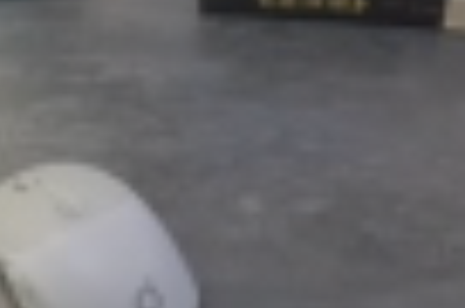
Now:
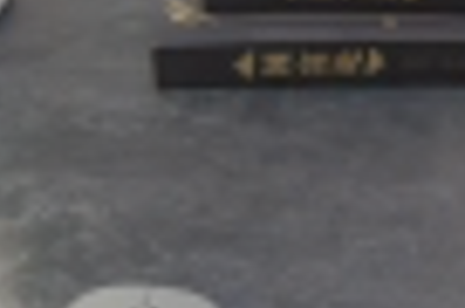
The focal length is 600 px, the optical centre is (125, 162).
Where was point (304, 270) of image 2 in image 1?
[300, 115]
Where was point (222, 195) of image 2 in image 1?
[244, 72]
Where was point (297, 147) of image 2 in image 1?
[299, 51]
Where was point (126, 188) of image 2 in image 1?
[175, 65]
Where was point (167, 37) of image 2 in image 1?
out of view
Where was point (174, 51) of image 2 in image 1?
out of view
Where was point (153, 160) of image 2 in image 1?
[195, 52]
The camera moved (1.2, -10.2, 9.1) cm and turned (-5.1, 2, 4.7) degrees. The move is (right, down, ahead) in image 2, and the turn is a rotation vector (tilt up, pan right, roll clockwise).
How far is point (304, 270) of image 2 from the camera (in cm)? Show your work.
In image 1: (300, 115)
Lens distortion: too large to triangulate
Estimated depth ≈ 22.2 cm
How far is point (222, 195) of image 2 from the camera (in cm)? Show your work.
In image 1: (244, 72)
Lens distortion: small
With the camera's turn undone = (244, 72) rotated by (5.1, -2, -4.7) degrees = (214, 9)
Shift in y = 9 − 195 = -186 px
Pixels from centre = 9 − 162 = -153 px
Depth = (focal length × move down − pixels from centre × move ahead) / shift = (600 × (-10.2) − (-153) × 9.1) / (-186) = (-6120 − (-1392.3)) / (-186) = -4727.7 / (-186) = 25.4 cm
